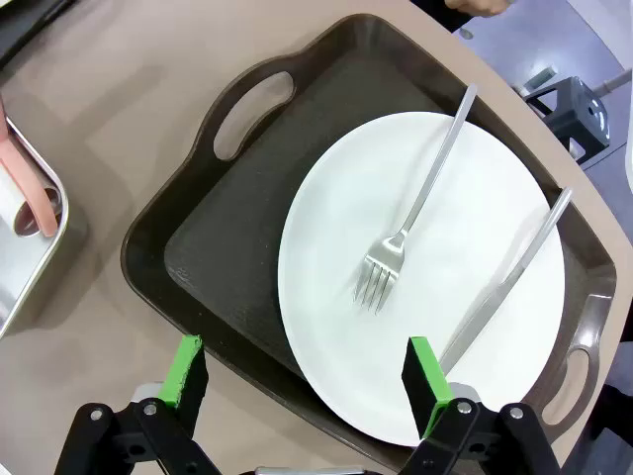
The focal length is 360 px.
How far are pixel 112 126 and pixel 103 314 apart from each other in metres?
0.141

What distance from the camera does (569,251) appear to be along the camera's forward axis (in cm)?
30.9

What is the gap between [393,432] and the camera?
234mm

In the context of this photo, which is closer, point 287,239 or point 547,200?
point 287,239

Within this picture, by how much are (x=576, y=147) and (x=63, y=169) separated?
166.9 centimetres

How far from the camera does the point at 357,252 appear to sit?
0.834ft

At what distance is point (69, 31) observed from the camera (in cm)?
23.1

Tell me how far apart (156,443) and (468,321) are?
0.255m

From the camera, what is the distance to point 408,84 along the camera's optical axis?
0.289 meters

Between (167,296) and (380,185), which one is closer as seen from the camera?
(167,296)

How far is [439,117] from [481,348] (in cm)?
19.1

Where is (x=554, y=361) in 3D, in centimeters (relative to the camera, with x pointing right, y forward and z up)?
(23.5, 29.0, -11.7)

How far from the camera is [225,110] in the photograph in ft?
0.771

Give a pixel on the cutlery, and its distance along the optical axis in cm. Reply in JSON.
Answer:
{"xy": [414, 212], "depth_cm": 26.2}

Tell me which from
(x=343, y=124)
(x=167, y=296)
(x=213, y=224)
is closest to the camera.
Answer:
(x=167, y=296)

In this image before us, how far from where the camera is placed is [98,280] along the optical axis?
0.720ft

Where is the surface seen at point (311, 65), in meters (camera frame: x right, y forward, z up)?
(-0.006, 0.260, 0.141)

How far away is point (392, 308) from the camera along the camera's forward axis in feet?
0.841
